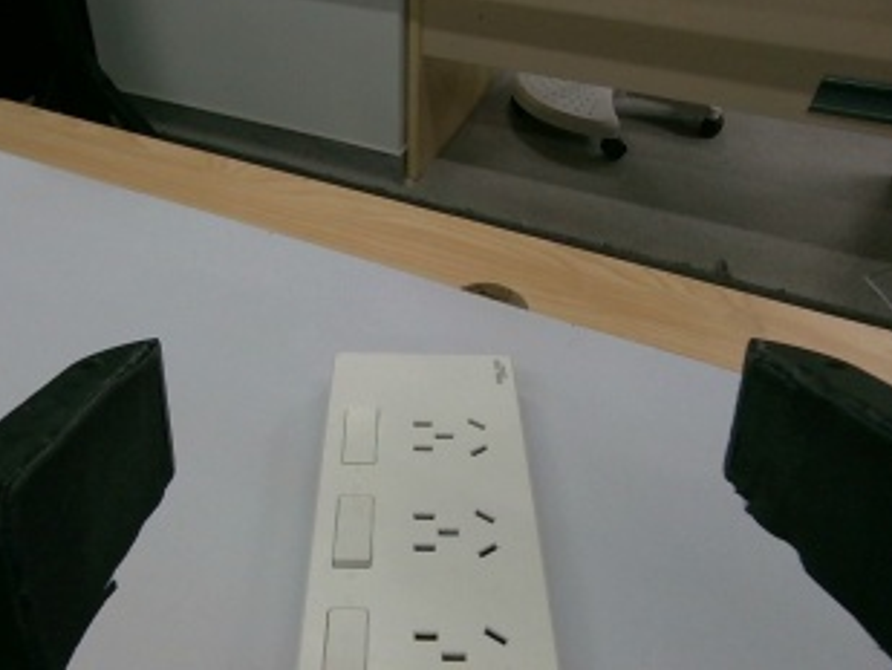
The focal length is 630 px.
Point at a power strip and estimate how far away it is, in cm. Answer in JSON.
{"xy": [425, 527], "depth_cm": 23.6}
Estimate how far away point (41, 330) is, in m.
0.348
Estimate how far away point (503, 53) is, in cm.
134.6
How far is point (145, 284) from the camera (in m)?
0.377
